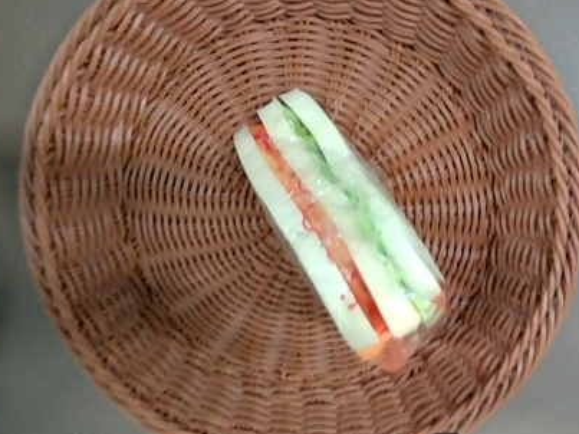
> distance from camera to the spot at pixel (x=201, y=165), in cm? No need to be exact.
33 cm
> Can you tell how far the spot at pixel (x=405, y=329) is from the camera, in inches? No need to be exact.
8 in
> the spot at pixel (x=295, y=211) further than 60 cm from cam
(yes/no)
No
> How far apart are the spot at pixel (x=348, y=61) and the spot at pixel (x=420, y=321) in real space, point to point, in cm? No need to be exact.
16 cm
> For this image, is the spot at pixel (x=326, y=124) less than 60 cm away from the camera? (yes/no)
Yes
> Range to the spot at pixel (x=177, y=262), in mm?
346 mm
